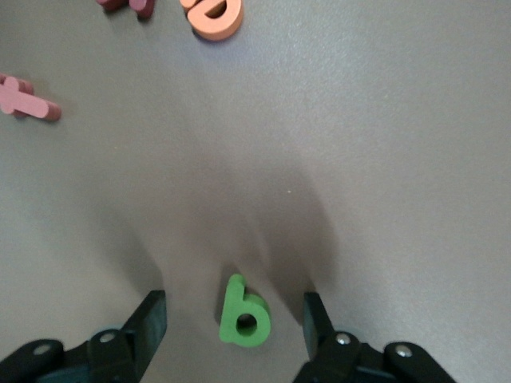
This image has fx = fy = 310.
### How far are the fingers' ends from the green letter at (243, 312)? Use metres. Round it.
0.02 metres

